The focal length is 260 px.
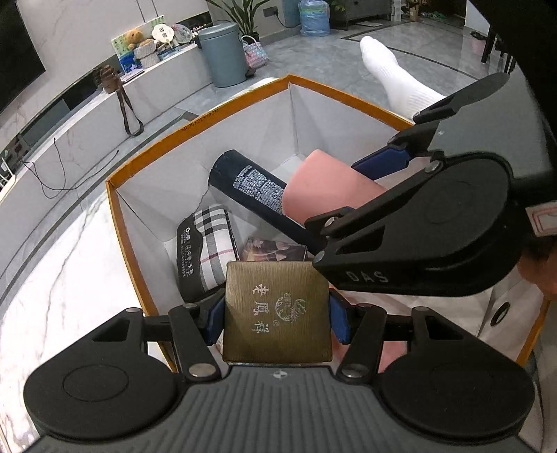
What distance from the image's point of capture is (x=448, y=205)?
0.205 feet

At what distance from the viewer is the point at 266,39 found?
1.829m

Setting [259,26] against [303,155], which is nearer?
[303,155]

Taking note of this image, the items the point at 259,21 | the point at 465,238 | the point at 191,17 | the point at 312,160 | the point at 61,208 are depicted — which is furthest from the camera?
the point at 259,21

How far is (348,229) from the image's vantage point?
11.5 centimetres

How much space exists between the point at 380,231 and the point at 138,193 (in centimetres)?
21.7

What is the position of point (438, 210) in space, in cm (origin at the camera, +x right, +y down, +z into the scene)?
(4.6, -0.6, 6.6)

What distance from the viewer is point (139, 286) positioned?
129 millimetres

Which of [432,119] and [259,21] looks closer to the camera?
[432,119]

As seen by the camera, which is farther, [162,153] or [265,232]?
[265,232]

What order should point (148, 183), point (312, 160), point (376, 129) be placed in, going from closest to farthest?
point (312, 160), point (376, 129), point (148, 183)

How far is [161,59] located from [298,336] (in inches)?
68.68

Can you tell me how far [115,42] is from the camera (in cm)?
102.8

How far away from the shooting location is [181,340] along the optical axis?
75 millimetres

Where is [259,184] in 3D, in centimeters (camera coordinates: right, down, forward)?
(-1.9, -4.4, 23.5)

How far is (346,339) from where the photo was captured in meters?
0.100

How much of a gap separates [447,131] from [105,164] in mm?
1573

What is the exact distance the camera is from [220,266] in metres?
0.210

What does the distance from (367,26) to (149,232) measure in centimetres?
314.3

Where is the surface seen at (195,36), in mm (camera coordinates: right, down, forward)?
(-533, -1241, 1230)

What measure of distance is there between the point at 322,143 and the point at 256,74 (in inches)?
60.39

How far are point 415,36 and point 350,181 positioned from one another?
294.6 cm

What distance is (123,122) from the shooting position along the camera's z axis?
1.223 meters
